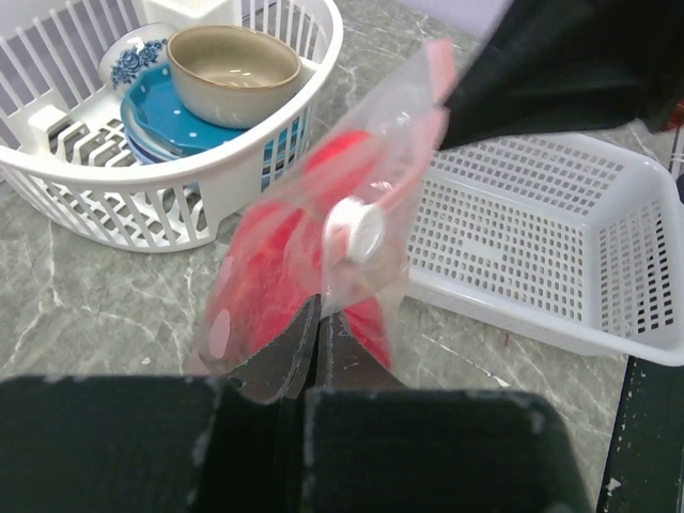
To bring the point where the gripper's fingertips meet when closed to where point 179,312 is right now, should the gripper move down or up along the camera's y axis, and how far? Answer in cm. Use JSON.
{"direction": "down", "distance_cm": 3.8}

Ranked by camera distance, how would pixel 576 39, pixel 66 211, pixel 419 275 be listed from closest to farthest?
1. pixel 576 39
2. pixel 419 275
3. pixel 66 211

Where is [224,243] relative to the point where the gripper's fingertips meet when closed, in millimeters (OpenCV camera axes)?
(-127, -36, 331)

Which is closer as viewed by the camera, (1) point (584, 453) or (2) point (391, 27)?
(1) point (584, 453)

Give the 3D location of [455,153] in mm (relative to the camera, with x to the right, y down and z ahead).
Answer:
(150, -138, 543)

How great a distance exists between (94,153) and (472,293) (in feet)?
1.423

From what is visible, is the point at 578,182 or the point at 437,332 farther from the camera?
the point at 578,182

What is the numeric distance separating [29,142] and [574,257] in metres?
0.672

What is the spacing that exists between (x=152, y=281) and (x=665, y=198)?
1.861 feet

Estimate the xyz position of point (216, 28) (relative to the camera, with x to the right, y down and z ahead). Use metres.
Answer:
(-0.146, -0.272, 0.488)

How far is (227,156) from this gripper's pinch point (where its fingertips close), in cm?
23.8

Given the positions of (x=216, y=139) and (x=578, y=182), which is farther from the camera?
(x=578, y=182)

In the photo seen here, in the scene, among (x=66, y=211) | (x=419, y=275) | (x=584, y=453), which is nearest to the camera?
(x=419, y=275)

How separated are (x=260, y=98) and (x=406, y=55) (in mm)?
393

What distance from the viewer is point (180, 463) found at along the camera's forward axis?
3.0 cm

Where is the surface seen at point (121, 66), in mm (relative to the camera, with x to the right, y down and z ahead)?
(-261, -229, 492)

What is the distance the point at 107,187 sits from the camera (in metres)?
0.328

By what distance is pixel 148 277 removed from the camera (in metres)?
0.449

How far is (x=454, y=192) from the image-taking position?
1.834ft

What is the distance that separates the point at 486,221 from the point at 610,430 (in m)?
0.265

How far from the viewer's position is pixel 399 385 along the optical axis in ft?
0.254

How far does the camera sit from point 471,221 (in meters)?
0.534

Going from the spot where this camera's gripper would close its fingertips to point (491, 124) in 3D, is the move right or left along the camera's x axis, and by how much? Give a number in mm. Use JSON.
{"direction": "right", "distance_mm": 69}

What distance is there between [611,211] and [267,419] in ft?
1.945

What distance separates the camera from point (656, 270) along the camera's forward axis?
42.4 centimetres

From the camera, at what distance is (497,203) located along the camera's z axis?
0.558 m

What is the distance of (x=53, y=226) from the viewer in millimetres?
468
